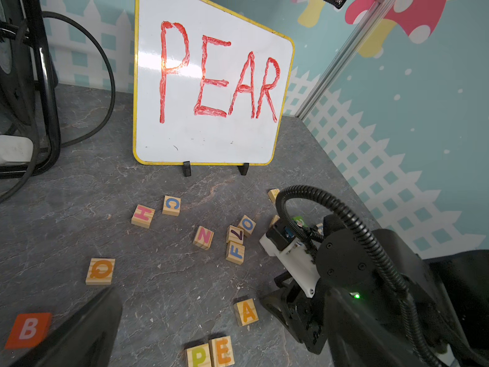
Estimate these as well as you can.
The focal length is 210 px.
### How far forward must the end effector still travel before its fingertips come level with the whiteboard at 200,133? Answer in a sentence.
For the fingertips to be even with the whiteboard, the arm must advance 370 mm.

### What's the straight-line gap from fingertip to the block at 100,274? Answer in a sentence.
Measured from the fingertips, the block at 100,274 is 254 mm away.

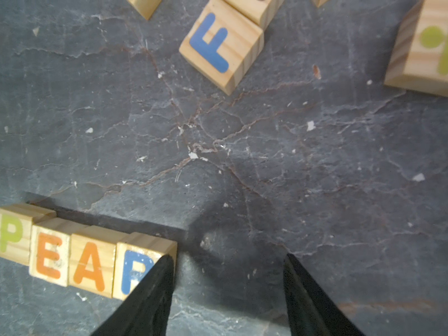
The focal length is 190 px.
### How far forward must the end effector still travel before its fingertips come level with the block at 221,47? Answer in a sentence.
For the fingertips to be even with the block at 221,47, the arm must advance 39 mm.

